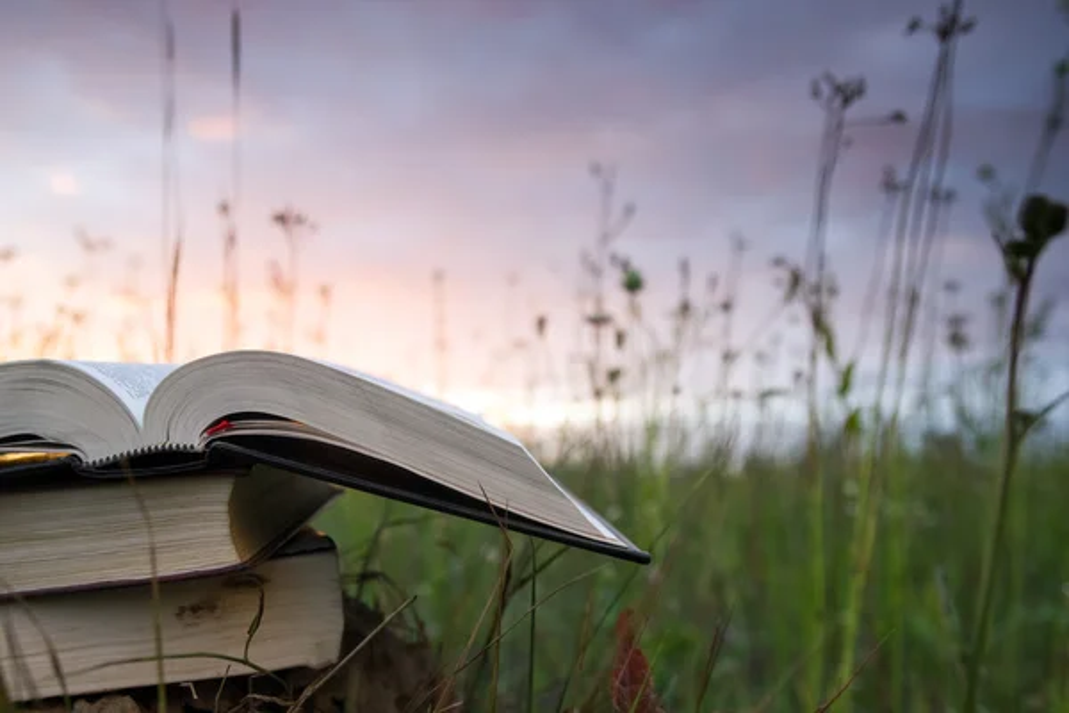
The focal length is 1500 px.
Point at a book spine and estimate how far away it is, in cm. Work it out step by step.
Position in the image: (139, 453)
Edges: (84, 464), (196, 446)
Size in pixels = √((196 - 84)² + (464 - 446)²) = 113 px
Real size ≈ 3.7 cm
Distance = focal length × real size / size in pixels = 1500 × 3.7 / 113 = 49.1 cm
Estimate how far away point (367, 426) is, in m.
0.483
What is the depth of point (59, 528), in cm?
50.2
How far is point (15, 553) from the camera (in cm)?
50.3
